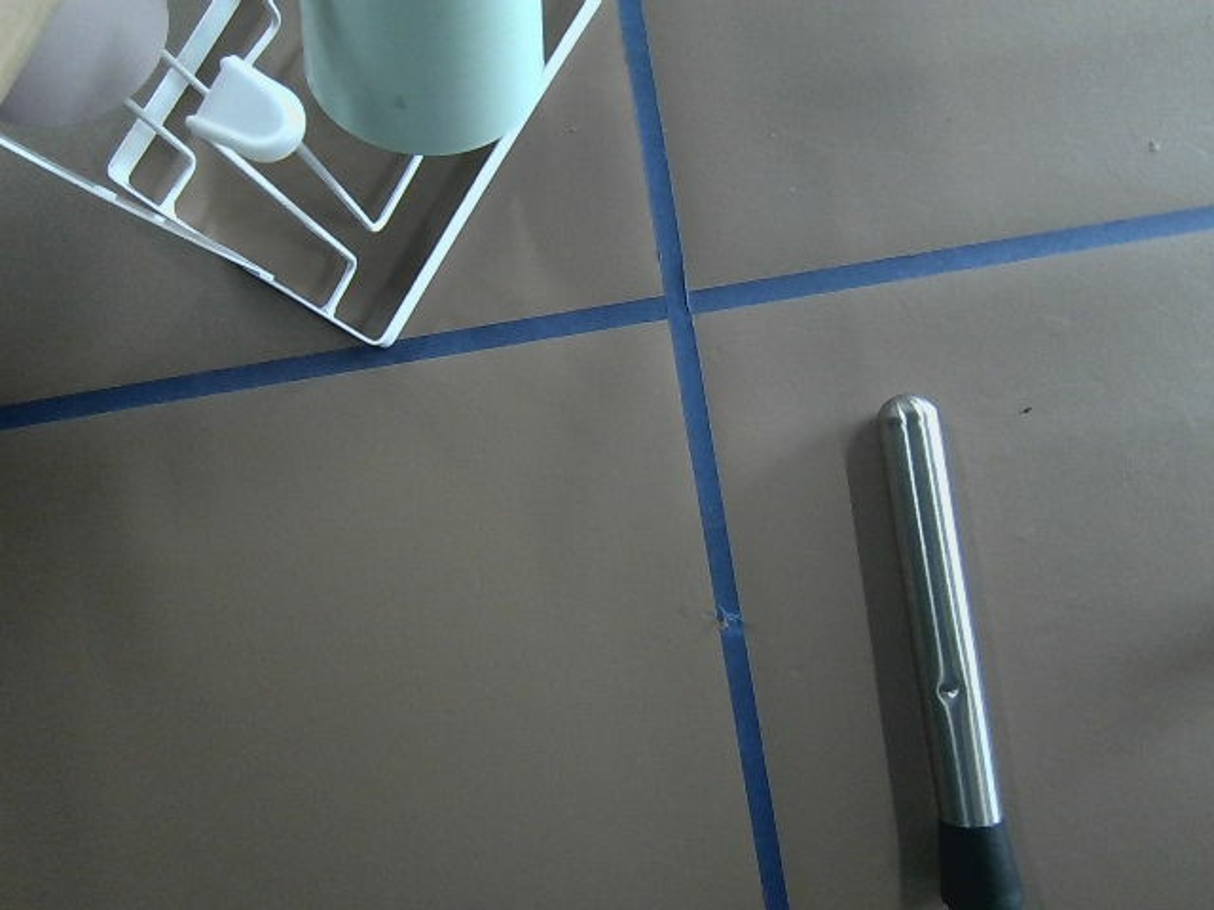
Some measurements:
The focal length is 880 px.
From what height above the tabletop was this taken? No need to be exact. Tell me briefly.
The camera is at 37 cm.
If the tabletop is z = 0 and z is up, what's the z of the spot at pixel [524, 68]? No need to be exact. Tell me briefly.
Its height is 10 cm.
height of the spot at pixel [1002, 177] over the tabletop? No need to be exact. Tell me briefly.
Its height is 0 cm.
